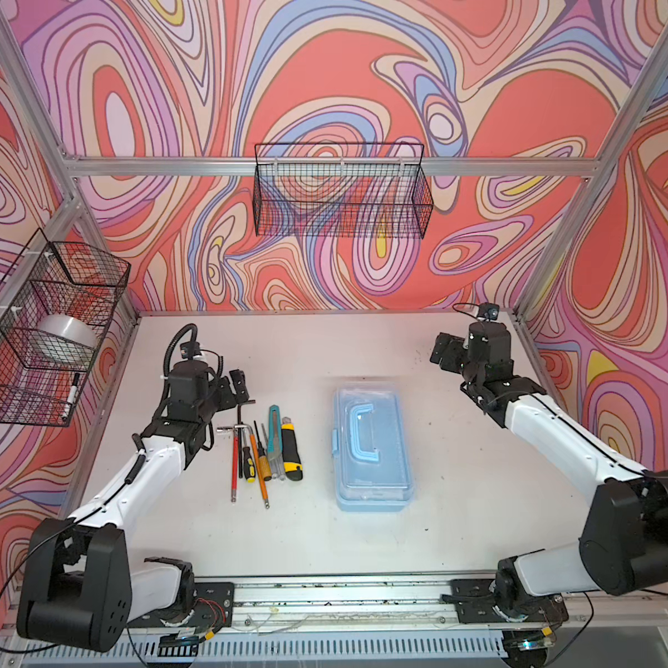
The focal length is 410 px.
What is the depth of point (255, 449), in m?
0.941
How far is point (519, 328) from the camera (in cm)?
124.5
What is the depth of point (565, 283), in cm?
108.1
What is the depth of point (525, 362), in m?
1.128
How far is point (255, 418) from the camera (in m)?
0.999
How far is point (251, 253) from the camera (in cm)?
113.3
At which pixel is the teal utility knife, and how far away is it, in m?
(275, 421), 0.984 m
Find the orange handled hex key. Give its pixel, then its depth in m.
(250, 433), 0.971 m
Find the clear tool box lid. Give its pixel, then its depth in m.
(371, 449), 0.815 m
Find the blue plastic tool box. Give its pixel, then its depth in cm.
(371, 455), 81.1 cm
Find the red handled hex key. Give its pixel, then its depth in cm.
(235, 448), 94.1 cm
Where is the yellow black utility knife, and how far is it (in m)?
(291, 462), 0.917 m
